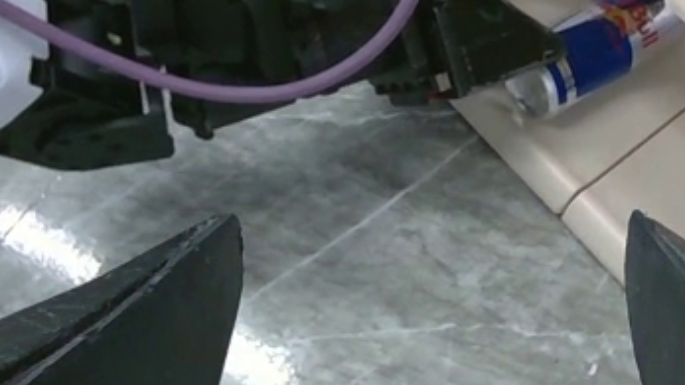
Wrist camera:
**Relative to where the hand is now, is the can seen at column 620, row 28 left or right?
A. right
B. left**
A. right

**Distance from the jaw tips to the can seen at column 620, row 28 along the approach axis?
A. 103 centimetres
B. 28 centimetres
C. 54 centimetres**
B. 28 centimetres

